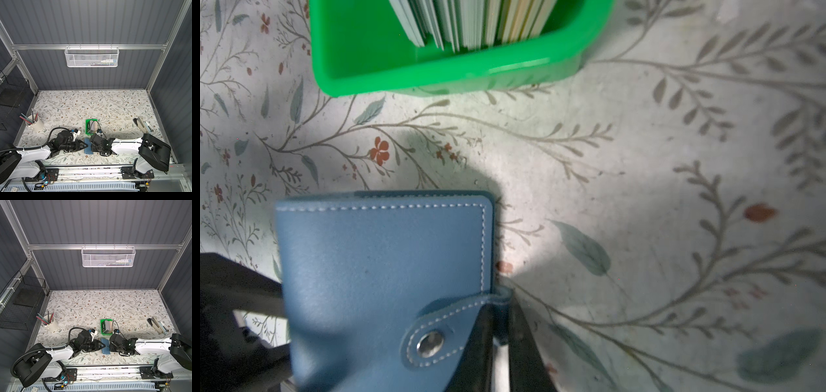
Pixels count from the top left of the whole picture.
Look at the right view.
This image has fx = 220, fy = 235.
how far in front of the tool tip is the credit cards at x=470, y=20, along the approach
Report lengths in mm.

26

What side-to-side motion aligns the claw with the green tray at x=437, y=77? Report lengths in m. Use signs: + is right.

-0.016

